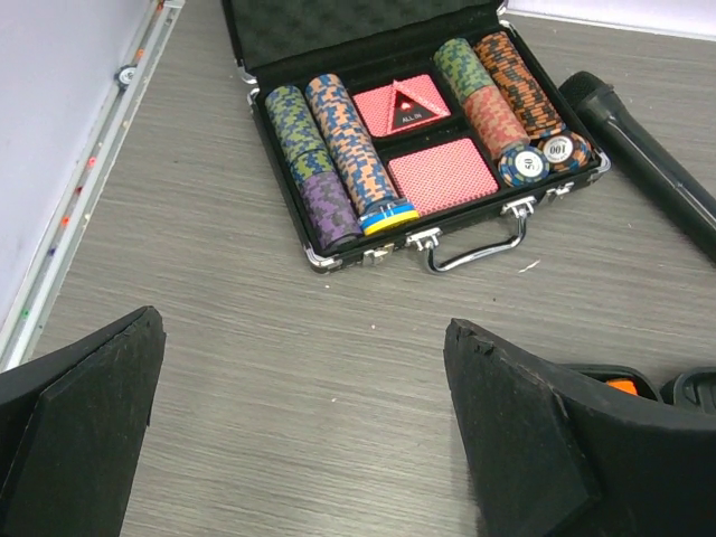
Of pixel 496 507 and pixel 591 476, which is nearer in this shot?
pixel 591 476

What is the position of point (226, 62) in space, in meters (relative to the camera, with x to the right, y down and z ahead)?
(-0.151, -0.236, 0.539)

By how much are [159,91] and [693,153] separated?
571 mm

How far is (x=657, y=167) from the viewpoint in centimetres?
48.0

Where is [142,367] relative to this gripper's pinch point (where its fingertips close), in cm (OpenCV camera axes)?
(-4.1, 0.8, -2.2)

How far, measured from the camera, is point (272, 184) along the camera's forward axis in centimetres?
48.3

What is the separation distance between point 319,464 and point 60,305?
0.27m

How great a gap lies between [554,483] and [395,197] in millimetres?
365

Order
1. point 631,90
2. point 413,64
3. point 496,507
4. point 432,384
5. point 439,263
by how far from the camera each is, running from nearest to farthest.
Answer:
point 496,507 < point 432,384 < point 439,263 < point 413,64 < point 631,90

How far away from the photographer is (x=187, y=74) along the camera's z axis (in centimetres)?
52.9

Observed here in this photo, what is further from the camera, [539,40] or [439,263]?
[539,40]

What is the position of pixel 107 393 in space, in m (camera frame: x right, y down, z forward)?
(-0.056, 0.028, 0.103)

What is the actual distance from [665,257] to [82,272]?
55.0 cm

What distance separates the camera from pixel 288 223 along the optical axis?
0.47 metres

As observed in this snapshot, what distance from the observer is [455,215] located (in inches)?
17.30

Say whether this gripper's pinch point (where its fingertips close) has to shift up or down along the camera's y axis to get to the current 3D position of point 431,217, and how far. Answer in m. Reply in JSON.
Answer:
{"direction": "up", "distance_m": 0.064}

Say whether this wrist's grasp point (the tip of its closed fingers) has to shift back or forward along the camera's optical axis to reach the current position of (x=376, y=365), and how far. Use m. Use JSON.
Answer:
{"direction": "forward", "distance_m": 0.272}

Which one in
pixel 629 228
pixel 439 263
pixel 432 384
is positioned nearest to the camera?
pixel 432 384

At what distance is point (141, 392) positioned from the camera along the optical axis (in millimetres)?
125

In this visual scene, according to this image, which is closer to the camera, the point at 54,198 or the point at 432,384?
the point at 432,384

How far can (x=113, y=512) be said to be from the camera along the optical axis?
108mm

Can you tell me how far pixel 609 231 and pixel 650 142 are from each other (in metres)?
0.09

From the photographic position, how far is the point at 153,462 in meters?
0.38

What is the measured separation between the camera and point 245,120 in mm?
510

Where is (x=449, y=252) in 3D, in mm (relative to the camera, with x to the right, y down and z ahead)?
(84, -15, 466)

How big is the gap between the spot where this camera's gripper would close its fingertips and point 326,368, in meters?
0.28

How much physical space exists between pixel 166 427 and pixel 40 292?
0.19m
